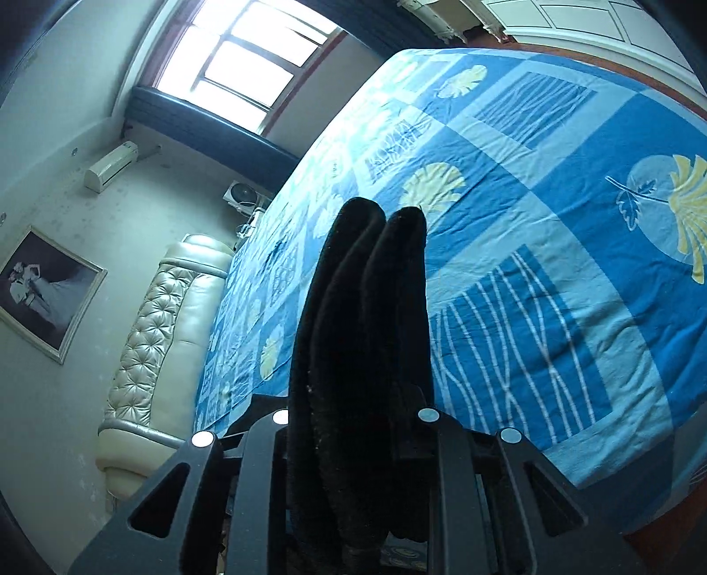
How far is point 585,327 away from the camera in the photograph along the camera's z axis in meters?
0.144

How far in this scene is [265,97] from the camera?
235.9cm

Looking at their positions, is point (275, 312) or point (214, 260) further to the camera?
point (214, 260)

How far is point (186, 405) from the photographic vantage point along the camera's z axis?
119.1cm

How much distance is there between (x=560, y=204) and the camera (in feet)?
0.612

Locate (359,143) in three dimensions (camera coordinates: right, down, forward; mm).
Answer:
(10, -462, 713)

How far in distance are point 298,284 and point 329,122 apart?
9.054 feet

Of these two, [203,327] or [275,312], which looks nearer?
[275,312]

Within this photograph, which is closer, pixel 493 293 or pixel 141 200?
pixel 493 293

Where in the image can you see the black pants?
(366, 319)

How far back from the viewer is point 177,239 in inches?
81.57

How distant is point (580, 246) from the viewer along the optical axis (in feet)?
0.536

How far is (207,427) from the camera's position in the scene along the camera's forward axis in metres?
0.933

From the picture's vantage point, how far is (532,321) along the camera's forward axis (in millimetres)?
183

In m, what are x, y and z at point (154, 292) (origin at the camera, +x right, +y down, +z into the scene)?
(-1.420, -0.037, 1.510)

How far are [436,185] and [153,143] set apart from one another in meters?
3.629

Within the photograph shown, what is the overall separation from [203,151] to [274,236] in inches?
94.87

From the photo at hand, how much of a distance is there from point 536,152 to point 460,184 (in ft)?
0.366
